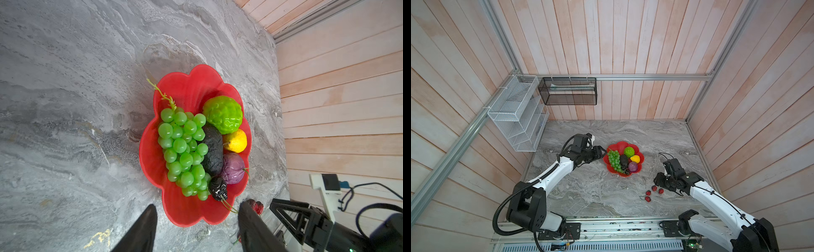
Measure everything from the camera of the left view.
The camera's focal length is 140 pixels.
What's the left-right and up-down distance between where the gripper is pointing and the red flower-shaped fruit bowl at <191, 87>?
left: 0.007 m, then up: 0.038 m
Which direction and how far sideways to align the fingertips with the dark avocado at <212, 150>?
right: 0.028 m
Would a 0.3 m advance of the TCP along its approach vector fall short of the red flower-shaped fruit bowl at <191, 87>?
no
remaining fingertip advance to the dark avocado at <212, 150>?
0.138 m
